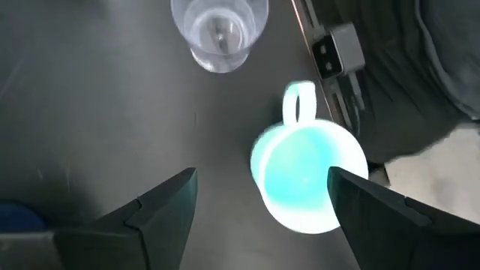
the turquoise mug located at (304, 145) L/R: right
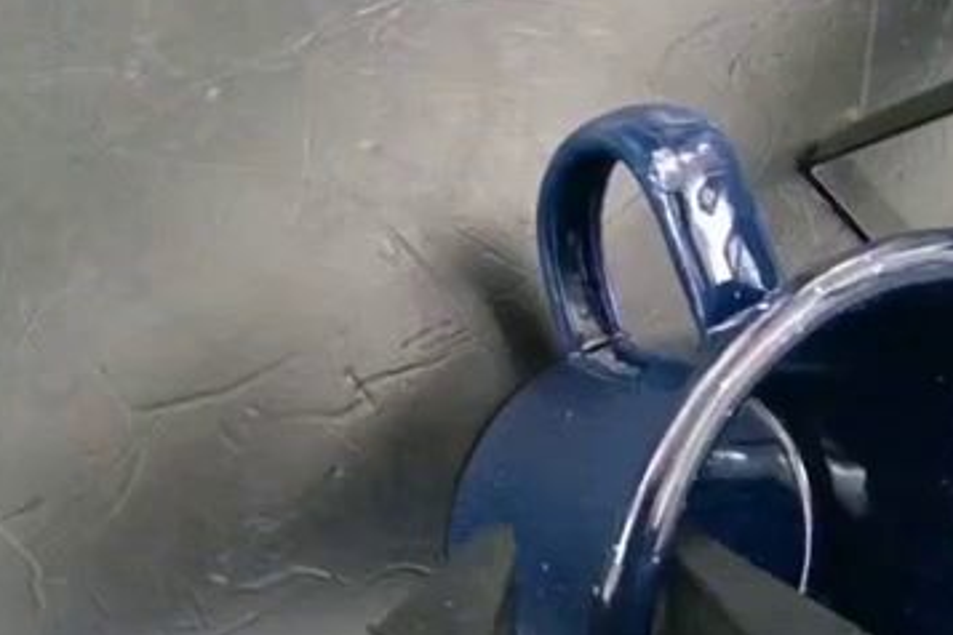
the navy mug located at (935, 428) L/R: right
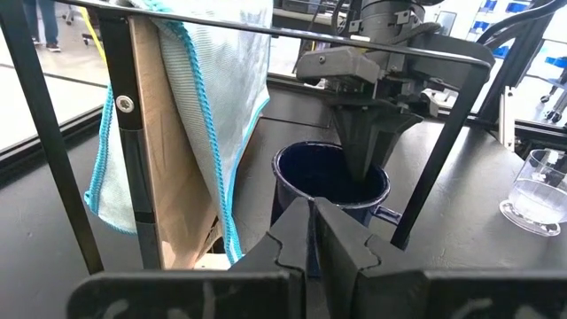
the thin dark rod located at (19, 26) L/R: left
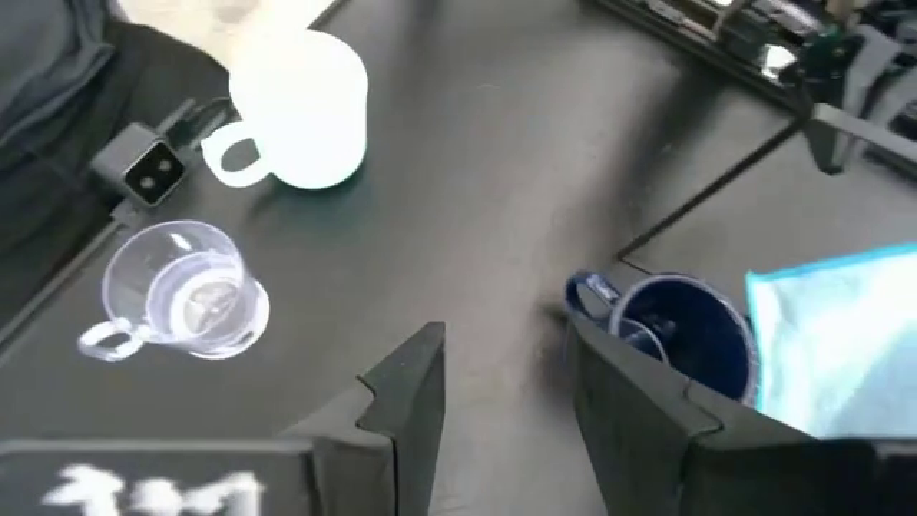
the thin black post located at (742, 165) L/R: right
